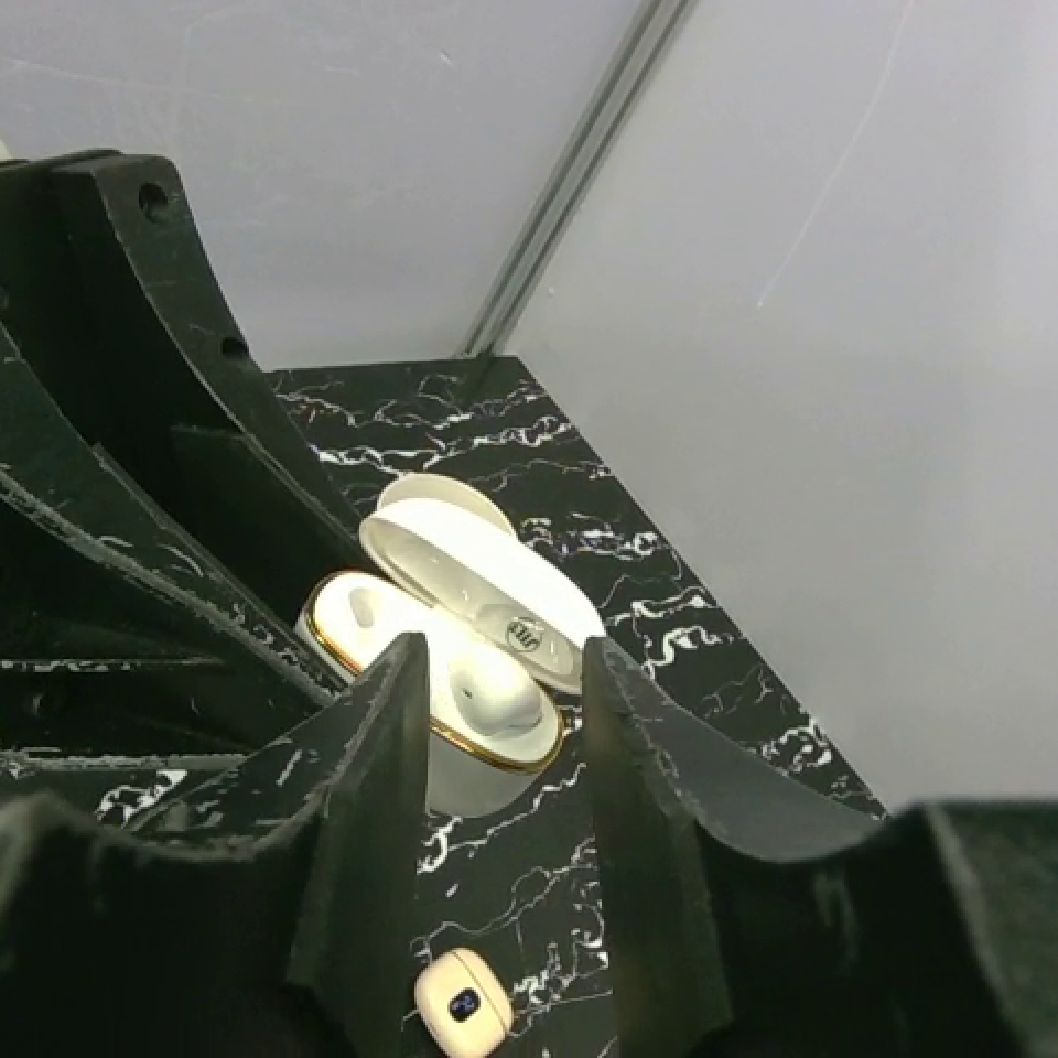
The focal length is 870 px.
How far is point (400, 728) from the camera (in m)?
0.105
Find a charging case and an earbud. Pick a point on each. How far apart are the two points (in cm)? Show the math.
Charging case: pixel (468, 585), depth ≈ 15.8 cm
Earbud: pixel (497, 695), depth ≈ 15.2 cm
Gap across the image ≈ 2.0 cm
Depth gap = 15.8 - 15.2 = 0.6 cm
Distance = √(gap across the image² + depth gap²) = √(2.0² + 0.6²) = 2.1 cm
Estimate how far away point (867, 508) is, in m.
0.714
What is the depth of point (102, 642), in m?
0.158
